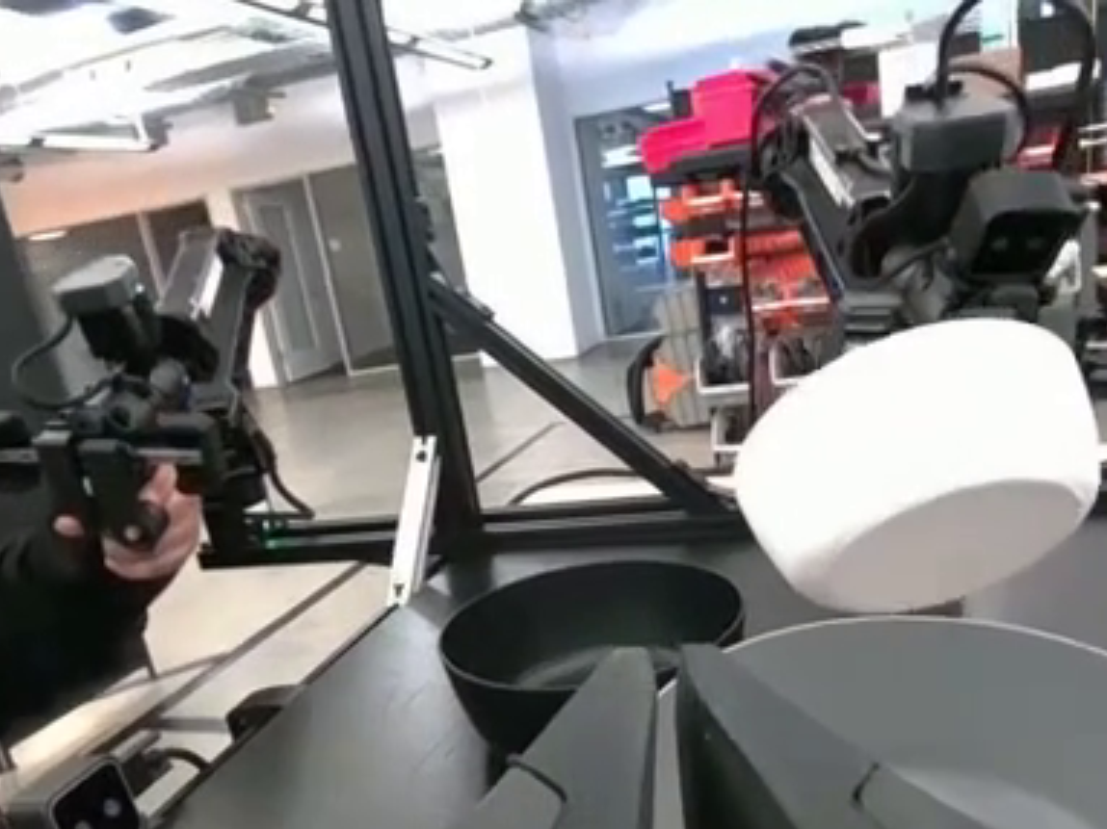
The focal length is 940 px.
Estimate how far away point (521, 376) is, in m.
0.766
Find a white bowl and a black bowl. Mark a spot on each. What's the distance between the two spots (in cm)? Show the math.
White bowl: pixel (917, 472), depth ≈ 37.0 cm
Black bowl: pixel (539, 631), depth ≈ 54.9 cm
Gap in the image plane ≈ 17.7 cm
Depth gap = 54.9 - 37.0 = 17.9 cm
Straight-line distance = sqrt(gap in the image plane^2 + depth gap^2) = sqrt(17.7^2 + 17.9^2) = 25.2 cm
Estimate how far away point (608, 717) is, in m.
0.083
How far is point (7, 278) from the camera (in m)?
2.443
